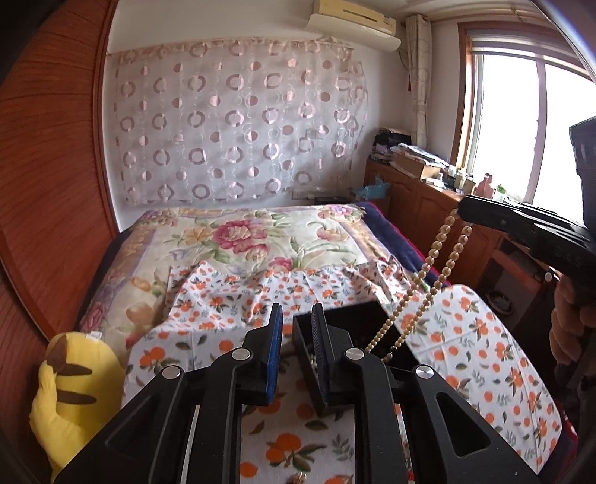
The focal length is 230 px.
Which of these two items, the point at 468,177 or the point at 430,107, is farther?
the point at 430,107

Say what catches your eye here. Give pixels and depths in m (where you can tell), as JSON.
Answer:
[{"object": "black open jewelry box", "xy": [357, 335], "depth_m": 0.314}, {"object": "wardrobe", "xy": [48, 185]}, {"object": "yellow striped plush toy", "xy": [70, 390]}, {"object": "tan bead necklace", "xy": [428, 268]}, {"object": "orange-print cloth", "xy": [484, 335], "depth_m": 0.310}]

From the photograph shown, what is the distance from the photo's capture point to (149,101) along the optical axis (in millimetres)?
1265

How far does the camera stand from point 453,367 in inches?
10.46

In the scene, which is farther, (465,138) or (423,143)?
(423,143)

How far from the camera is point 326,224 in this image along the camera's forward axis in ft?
4.056

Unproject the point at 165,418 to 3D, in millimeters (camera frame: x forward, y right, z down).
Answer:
(44, -37, 47)

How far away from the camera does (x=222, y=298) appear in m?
0.705

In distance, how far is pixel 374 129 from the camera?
1940mm

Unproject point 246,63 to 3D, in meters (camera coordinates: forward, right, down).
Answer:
(1.341, -0.418, -1.532)

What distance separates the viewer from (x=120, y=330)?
478 millimetres

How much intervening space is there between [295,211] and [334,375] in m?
1.296

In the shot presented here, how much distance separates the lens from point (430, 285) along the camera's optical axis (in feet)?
2.858

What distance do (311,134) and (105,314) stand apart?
1953 mm

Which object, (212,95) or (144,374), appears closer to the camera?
(144,374)

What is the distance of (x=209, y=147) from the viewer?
1662 mm

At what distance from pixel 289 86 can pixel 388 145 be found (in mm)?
1041

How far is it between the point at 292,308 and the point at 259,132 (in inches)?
62.40
